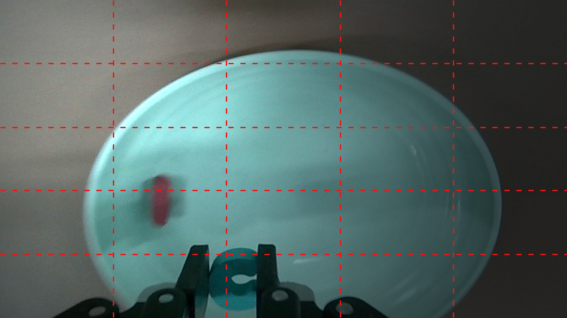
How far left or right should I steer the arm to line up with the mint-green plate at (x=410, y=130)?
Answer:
8.2 centimeters to the right
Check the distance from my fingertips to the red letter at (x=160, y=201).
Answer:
5.3 centimeters
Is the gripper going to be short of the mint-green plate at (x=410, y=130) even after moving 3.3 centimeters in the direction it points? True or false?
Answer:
false
